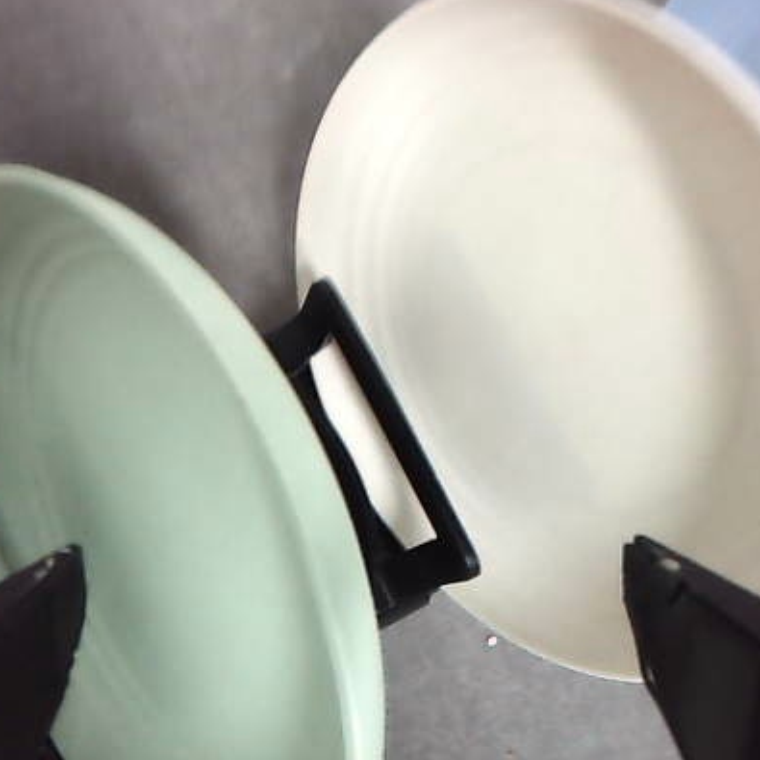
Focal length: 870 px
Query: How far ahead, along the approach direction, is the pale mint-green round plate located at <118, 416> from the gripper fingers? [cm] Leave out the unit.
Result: 11.0
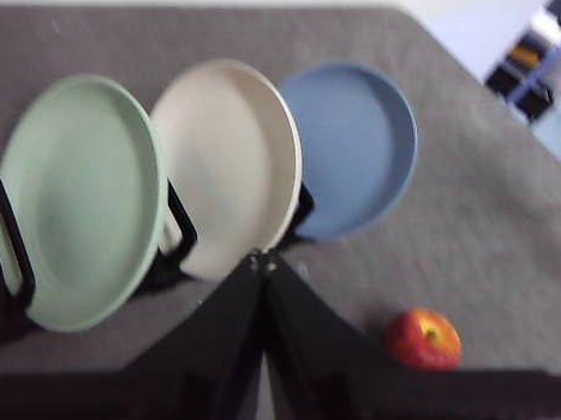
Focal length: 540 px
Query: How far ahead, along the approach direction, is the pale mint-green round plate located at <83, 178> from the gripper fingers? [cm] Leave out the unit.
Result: 30.3
